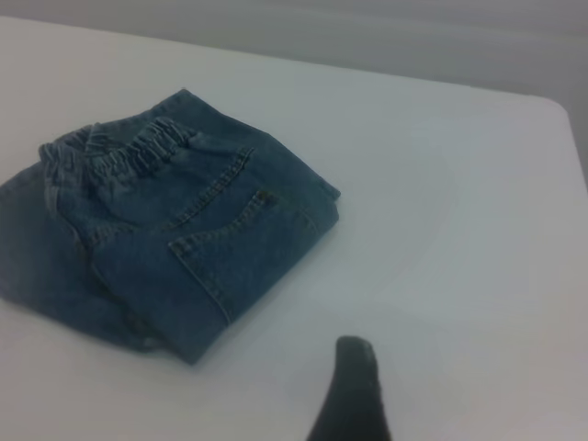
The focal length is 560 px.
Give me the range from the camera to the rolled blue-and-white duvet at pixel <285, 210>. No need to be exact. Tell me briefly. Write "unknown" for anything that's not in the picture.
unknown
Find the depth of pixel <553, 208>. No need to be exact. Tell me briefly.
24 inches from the camera.
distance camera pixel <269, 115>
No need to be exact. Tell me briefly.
Roughly 27 inches from the viewpoint.
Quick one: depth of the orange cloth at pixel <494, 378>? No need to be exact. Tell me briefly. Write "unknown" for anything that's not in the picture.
unknown
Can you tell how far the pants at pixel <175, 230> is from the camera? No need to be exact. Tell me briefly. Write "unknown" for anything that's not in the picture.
About 20 inches.
